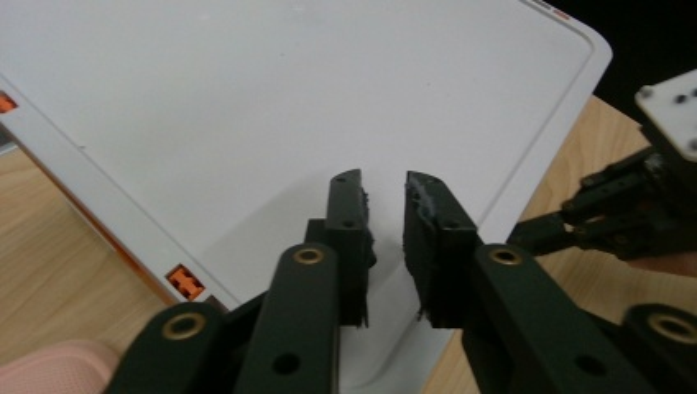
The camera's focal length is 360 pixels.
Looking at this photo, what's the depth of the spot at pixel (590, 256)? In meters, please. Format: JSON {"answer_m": 0.333}
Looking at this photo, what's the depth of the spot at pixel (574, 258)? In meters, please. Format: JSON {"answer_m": 0.328}
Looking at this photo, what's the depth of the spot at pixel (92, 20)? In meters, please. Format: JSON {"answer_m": 0.137}
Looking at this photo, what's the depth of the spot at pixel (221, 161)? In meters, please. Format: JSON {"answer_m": 0.115}
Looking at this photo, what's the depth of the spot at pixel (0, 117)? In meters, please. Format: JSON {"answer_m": 0.106}
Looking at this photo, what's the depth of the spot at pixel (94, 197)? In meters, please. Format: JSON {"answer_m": 0.099}
